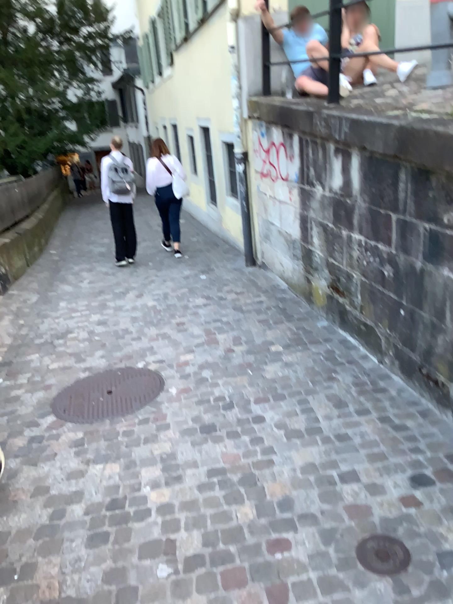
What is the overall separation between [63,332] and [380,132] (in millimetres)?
3236

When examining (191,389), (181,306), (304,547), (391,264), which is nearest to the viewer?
(304,547)

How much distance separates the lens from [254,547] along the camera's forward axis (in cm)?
190

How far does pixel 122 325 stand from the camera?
457cm

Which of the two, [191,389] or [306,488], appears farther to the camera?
[191,389]

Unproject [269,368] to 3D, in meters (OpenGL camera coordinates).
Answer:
(0.29, -0.49, -3.37)

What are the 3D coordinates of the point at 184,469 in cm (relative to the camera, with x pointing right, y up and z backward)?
(-20, -84, -240)

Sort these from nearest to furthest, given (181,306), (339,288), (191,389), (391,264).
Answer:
(391,264), (191,389), (339,288), (181,306)

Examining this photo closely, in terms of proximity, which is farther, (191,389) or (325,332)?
(325,332)

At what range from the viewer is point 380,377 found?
9.97ft

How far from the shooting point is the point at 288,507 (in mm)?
2072

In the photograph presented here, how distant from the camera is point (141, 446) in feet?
8.68

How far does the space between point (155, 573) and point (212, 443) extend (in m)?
0.82

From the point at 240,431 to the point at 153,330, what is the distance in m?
1.88

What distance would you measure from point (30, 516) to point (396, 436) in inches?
68.3

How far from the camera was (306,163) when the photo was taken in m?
3.97

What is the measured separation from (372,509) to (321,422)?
2.19 feet

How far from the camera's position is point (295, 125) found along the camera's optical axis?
3.97 m

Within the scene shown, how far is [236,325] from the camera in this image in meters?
4.19

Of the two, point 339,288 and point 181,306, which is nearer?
point 339,288

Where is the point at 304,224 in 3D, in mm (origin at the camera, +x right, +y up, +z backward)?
(670, 605, -4250)

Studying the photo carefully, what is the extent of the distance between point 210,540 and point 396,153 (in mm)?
1997

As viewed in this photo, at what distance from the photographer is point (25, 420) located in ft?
10.1
